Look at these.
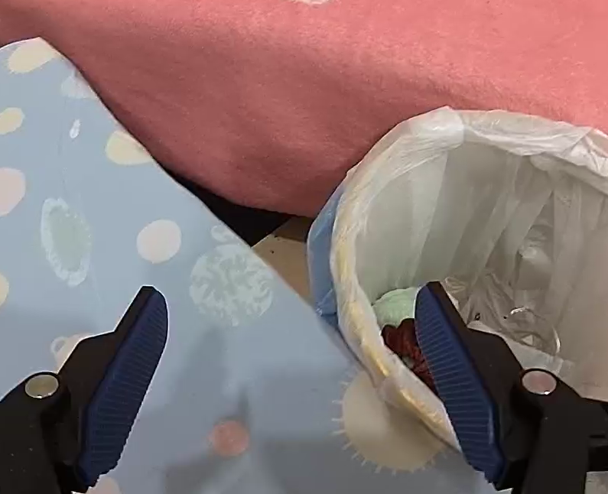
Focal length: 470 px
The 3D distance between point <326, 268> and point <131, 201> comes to 13.6 centimetres.
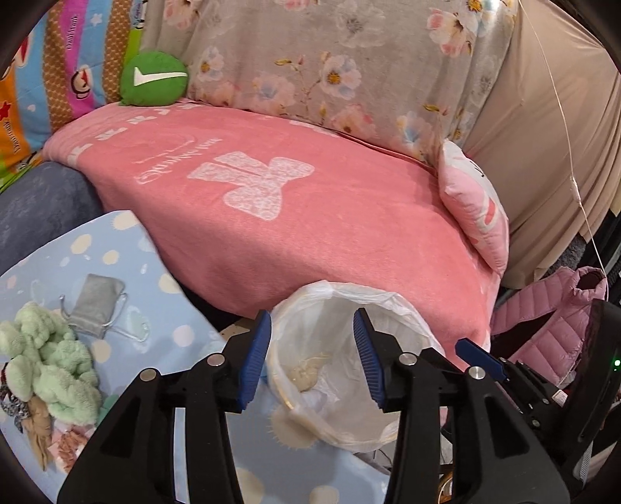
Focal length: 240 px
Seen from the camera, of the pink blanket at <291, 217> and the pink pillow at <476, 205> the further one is the pink pillow.
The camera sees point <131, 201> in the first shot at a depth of 30.1 centimetres.
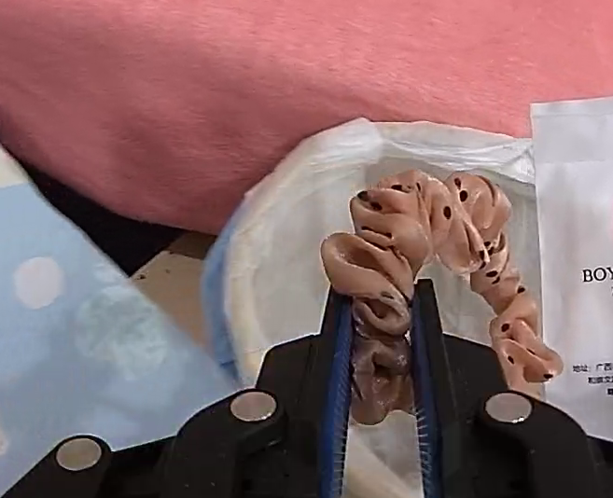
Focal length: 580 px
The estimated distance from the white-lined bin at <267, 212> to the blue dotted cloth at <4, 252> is 15.5 centimetres.
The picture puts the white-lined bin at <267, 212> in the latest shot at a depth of 31.7 centimetres.
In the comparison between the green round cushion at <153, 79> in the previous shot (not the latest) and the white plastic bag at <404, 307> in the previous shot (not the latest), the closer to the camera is the white plastic bag.
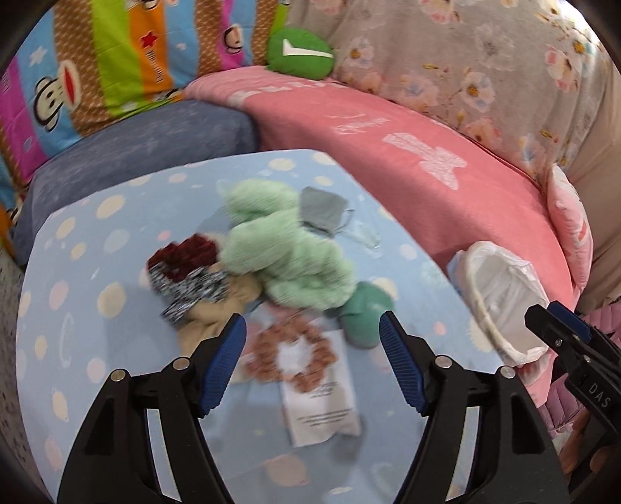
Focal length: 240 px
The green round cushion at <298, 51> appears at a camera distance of 86.9 centimetres.
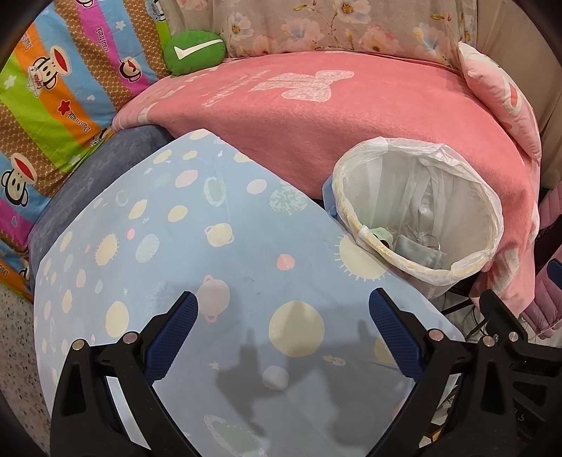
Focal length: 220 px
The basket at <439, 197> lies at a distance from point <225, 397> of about 43.3 centimetres.
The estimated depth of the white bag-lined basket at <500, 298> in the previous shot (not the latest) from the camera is 41.5 centimetres.
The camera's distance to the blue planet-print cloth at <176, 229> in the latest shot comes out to 28.1 centimetres.
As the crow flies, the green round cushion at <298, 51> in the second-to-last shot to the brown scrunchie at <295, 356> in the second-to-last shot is 127.3 centimetres.
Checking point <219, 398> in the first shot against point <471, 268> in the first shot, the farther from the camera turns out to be point <471, 268> in the first shot.
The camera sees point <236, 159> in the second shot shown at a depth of 52.8 centimetres.
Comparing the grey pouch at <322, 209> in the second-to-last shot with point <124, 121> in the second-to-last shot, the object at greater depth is point <124, 121> in the second-to-last shot.
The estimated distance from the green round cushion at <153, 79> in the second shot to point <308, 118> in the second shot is 75.8 centimetres.
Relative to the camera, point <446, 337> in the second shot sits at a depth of 38.0 centimetres.
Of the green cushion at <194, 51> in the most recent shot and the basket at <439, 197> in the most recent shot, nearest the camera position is the basket.
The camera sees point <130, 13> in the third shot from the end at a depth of 35.9 centimetres.
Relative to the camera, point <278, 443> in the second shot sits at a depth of 19.9 centimetres.
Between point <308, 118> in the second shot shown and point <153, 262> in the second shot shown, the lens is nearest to point <153, 262> in the second shot shown.
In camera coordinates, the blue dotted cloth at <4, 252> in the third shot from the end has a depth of 29.7 centimetres.
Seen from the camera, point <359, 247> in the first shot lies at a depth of 27.6 centimetres.
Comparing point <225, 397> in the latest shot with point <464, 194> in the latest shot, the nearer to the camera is point <225, 397> in the latest shot.
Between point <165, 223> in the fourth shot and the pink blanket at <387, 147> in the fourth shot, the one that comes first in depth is point <165, 223> in the fourth shot.
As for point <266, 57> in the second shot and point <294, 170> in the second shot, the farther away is point <266, 57> in the second shot.
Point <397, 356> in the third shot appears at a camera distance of 12.2 centimetres.
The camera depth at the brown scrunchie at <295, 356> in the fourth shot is 21.4 centimetres.
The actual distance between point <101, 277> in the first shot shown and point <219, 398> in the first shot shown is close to 10.5 centimetres.
